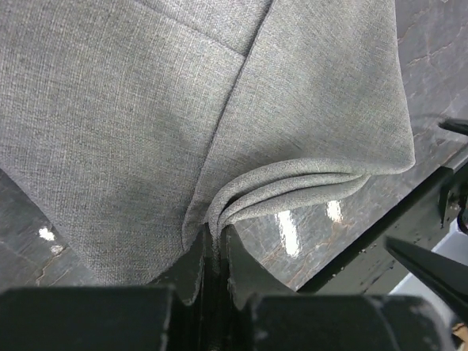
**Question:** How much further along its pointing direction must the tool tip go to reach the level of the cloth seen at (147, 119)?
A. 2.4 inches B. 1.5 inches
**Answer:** B

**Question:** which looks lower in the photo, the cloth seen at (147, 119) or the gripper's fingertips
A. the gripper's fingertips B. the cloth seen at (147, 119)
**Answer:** A

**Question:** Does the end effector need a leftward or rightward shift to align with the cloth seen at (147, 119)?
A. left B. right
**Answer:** A

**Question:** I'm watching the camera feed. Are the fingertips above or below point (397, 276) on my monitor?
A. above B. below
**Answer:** A

